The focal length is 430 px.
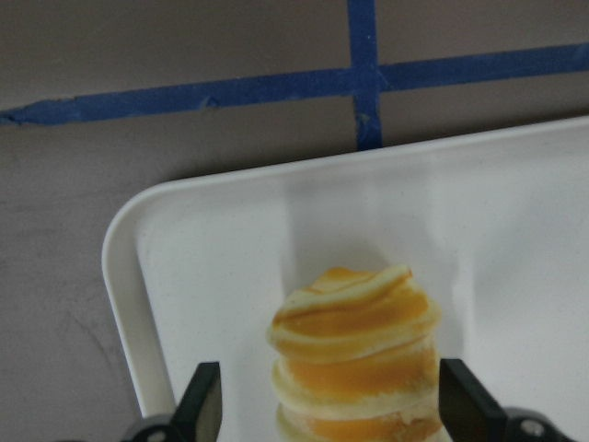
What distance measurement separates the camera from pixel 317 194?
17.1 centimetres

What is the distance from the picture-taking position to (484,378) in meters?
0.189

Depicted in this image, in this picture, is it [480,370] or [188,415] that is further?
[480,370]

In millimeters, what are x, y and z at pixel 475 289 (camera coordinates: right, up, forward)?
(75, -29, 180)

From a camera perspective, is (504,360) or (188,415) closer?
(188,415)

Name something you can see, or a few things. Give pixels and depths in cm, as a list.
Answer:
- bread [354,359]: 14.6 cm

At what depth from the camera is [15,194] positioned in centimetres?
17.7

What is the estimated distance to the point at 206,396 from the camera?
12.7 cm

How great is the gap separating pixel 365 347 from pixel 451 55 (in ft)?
0.366

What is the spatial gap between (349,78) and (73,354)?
17.0cm

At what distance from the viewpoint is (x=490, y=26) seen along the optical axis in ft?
0.517

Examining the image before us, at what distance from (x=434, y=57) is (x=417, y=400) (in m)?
0.125

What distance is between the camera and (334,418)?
0.479ft

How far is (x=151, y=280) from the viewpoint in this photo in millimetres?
182

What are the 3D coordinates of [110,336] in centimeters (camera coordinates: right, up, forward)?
(-8.3, -5.2, 19.1)

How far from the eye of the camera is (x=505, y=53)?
16.0 centimetres

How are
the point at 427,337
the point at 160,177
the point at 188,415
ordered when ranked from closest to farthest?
the point at 188,415 → the point at 427,337 → the point at 160,177

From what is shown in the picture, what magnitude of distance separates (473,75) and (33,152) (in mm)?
176
